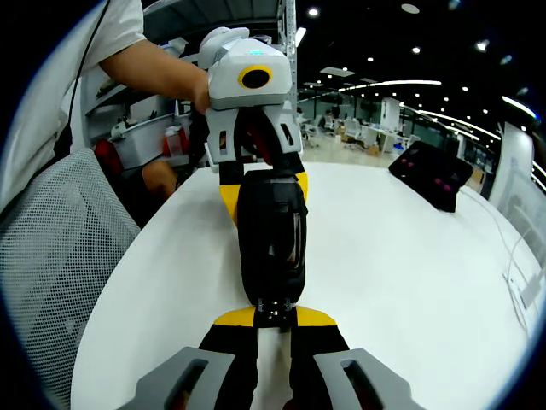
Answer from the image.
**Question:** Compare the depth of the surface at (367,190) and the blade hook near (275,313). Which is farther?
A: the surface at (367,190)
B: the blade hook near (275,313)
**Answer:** A

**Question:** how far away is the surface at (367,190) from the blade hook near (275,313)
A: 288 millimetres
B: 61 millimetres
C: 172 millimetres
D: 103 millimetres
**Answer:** A

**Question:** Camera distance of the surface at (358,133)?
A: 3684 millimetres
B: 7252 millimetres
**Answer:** A

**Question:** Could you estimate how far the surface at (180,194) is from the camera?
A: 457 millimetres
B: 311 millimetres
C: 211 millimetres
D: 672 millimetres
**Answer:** B

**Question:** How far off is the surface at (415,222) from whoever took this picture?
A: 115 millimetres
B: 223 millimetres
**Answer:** B

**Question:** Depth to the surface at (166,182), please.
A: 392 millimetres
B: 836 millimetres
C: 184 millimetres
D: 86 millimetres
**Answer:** B

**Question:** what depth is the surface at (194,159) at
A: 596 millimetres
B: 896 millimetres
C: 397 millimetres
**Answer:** B

